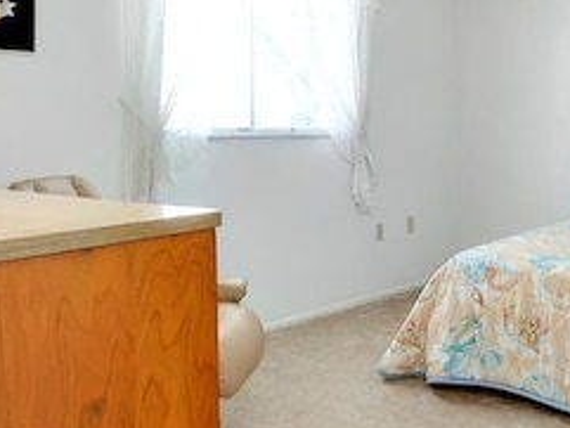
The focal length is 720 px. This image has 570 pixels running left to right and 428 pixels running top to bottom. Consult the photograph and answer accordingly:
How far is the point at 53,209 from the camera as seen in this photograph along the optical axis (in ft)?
4.09

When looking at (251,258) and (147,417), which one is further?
(251,258)

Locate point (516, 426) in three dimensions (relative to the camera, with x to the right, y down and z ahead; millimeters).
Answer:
(847, 763, 2610)

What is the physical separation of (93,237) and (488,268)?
85.6 inches

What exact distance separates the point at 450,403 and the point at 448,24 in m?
2.96

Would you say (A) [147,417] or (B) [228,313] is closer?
(A) [147,417]

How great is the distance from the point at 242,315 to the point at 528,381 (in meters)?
1.12

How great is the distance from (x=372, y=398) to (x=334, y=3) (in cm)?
222

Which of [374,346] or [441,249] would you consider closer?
[374,346]

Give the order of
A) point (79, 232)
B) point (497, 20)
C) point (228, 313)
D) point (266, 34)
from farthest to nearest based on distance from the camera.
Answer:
point (497, 20), point (266, 34), point (228, 313), point (79, 232)

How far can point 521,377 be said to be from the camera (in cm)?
276

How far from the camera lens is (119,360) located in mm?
1043

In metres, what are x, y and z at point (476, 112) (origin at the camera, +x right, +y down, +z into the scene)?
(1.37, -0.72, 4.93)

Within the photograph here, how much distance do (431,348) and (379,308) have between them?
1389 mm

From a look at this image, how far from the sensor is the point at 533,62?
14.9 feet

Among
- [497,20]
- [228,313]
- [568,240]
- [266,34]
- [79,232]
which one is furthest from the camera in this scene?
[497,20]

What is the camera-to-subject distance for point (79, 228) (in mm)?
995

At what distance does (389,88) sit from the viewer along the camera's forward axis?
4.52m

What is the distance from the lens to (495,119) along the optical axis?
482cm

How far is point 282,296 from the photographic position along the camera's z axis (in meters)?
4.00

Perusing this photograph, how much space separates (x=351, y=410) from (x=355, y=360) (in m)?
0.57

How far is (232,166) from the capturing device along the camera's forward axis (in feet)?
12.1

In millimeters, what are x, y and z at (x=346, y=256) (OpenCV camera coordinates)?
(388, 242, 4349)
